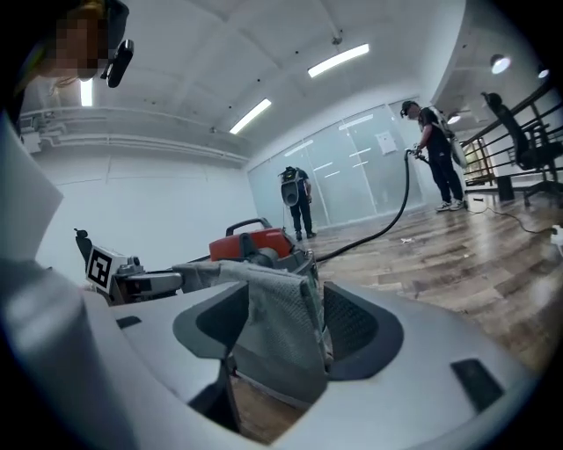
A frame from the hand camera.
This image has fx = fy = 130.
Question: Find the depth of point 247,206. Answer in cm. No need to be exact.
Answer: It's about 452 cm away.

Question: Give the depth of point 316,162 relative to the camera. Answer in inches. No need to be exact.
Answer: I'd say 127 in.

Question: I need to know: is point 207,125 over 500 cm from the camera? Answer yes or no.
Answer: No

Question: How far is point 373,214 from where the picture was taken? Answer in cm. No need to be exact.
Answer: The depth is 270 cm.

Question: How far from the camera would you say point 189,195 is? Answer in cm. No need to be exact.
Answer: Roughly 306 cm from the viewpoint.

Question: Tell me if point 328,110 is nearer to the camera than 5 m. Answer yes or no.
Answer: Yes

